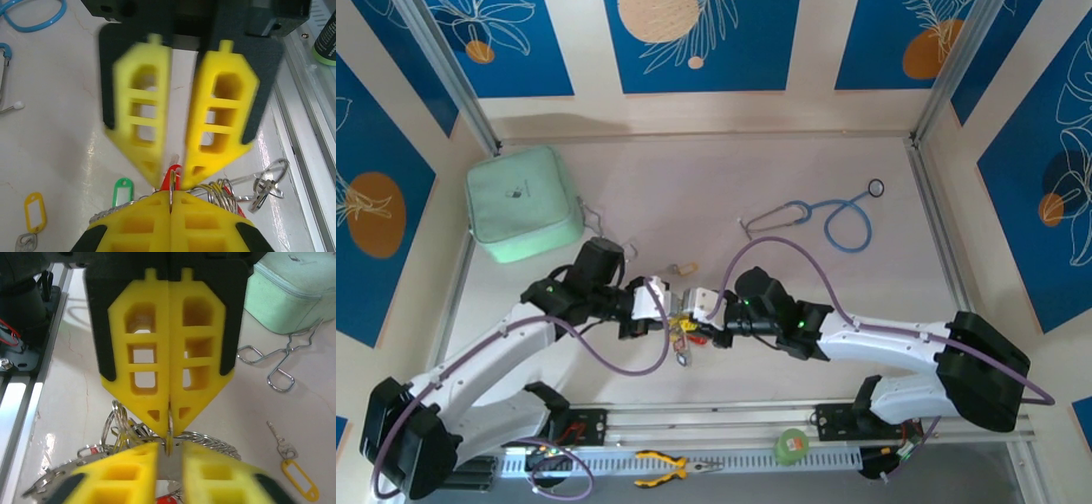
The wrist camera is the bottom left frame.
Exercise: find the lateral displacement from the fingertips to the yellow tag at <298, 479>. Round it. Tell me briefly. Roughly 15 centimeters right for the yellow tag at <298, 479>.
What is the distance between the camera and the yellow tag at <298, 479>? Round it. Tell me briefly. Depth: 24 centimeters.
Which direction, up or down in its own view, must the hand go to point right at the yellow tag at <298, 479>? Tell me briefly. Down, in the image.
